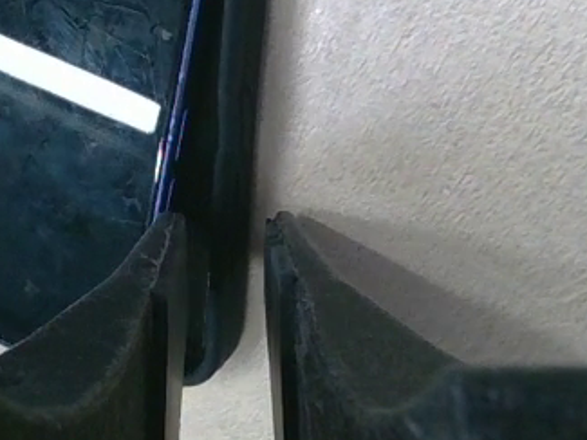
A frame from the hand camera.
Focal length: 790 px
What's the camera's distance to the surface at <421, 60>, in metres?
That's 0.127 metres.
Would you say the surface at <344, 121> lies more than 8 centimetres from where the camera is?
yes
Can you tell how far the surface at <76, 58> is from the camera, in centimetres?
The depth is 13.9 centimetres.
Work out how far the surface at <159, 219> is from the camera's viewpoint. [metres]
Around 0.140 metres.
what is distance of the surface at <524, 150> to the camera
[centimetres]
Its depth is about 12.5 centimetres.
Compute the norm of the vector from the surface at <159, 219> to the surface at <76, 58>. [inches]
Just about 1.3 inches.
